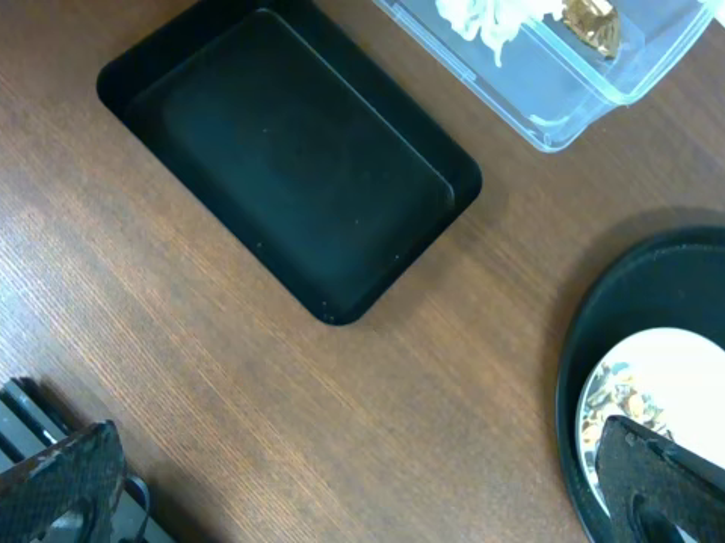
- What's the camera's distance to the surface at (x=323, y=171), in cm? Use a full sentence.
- The surface at (x=323, y=171) appears at a camera distance of 42.7 centimeters.
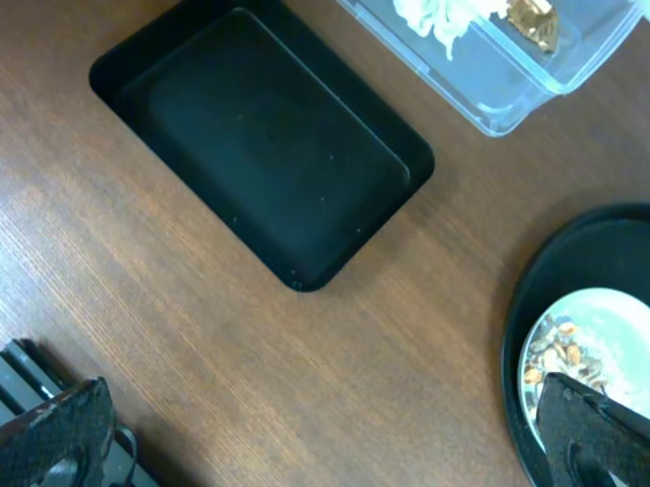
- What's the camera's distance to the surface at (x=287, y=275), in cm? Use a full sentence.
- The surface at (x=287, y=275) appears at a camera distance of 39.8 centimeters.
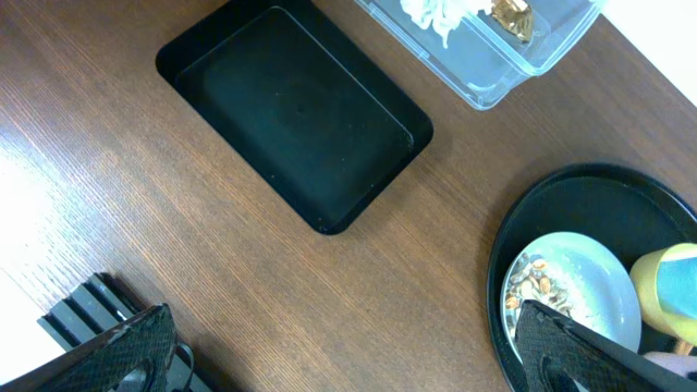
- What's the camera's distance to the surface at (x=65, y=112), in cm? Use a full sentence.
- The surface at (x=65, y=112) appears at a camera distance of 37.1 centimeters.
